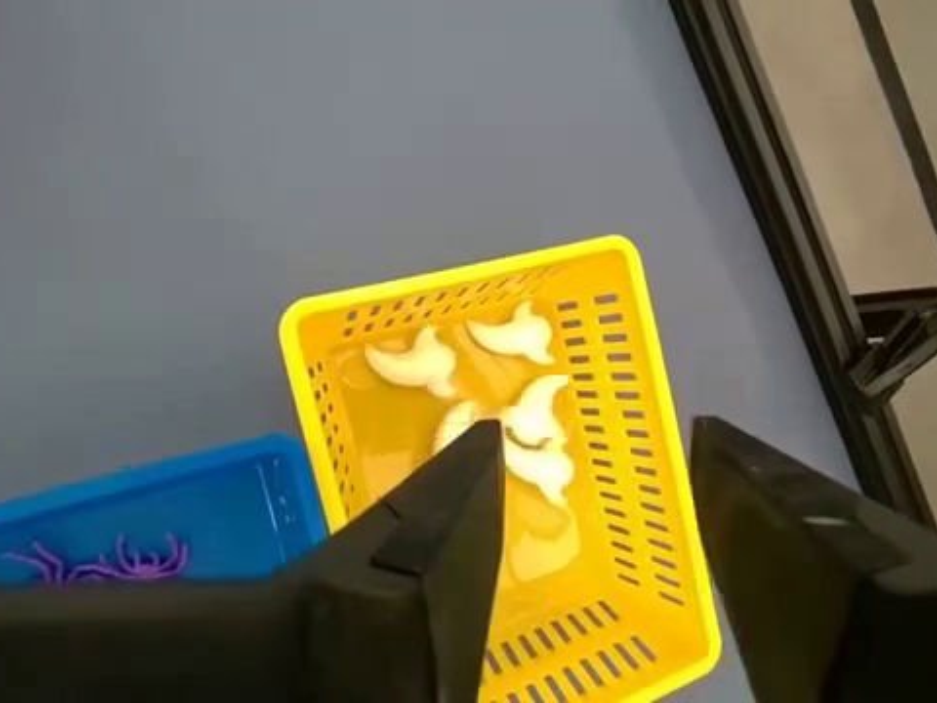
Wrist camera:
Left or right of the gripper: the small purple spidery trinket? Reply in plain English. Looks like left.
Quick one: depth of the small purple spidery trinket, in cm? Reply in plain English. About 20.3 cm.
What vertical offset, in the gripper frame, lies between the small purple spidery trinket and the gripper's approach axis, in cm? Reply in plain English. Estimate: 8.1 cm down.
